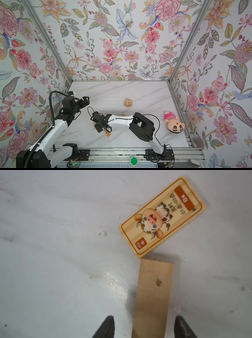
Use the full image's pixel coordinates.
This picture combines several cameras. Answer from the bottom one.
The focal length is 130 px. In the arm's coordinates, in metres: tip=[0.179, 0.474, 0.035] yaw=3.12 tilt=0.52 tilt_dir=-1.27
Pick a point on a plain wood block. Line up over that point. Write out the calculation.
Plain wood block: at (151, 291)
Going straight down, the gripper lands at: (143, 319)
Gap right in the picture ≈ 0.007 m
Gap up in the picture ≈ 0.020 m
Picture right, in the arm's axes = (cos(yaw), sin(yaw)) = (cos(3.12), sin(3.12)) = (-1.000, 0.022)
Picture up, in the arm's axes = (-sin(yaw), cos(yaw)) = (-0.022, -1.000)
Move = gap right * picture right + gap up * picture up = 0.007 * (-1.000, 0.022) + 0.020 * (-0.022, -1.000) = (-0.007, -0.020) m
Goal = tip + move = (0.179, 0.474) + (-0.007, -0.020) = (0.172, 0.454) m
Length of the move = sqrt((-0.007)^2 + (-0.020)^2) = 0.021 m
Already lined up (within 0.02 m)? 0.021 >= 0.02, so no
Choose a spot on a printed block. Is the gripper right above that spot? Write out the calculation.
Printed block: at (161, 216)
Going straight down, the gripper lands at: (143, 319)
Gap right in the picture ≈ 0.014 m
Gap up in the picture ≈ 0.071 m
Picture right, in the arm's axes = (cos(yaw), sin(yaw)) = (cos(3.12), sin(3.12)) = (-1.000, 0.022)
Picture up, in the arm's axes = (-sin(yaw), cos(yaw)) = (-0.022, -1.000)
Move = gap right * picture right + gap up * picture up = 0.014 * (-1.000, 0.022) + 0.071 * (-0.022, -1.000) = (-0.016, -0.071) m
Goal = tip + move = (0.179, 0.474) + (-0.016, -0.071) = (0.163, 0.403) m
Length of the move = sqrt((-0.016)^2 + (-0.071)^2) = 0.073 m
Lined up (within 0.02 m)? 0.073 >= 0.02, so no
